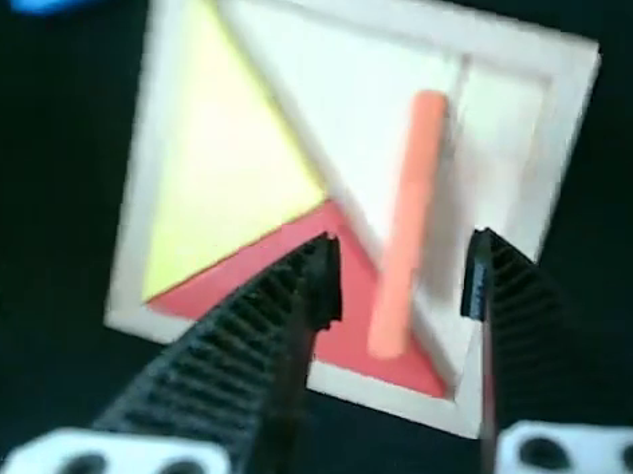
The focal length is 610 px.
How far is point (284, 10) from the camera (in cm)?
18.3
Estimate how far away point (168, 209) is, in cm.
19.5
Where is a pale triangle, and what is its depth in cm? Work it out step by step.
Pixel: (238, 174)
Endpoints: (169, 145), (313, 168)
Apparent span = √((313 − 169)² + (168 − 145)²) = 146 px
Real span ≈ 4.6 cm
Distance = focal length × real span / apparent span = 610 × 4.6 / 146 = 19.2 cm
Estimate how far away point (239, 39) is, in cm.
18.6
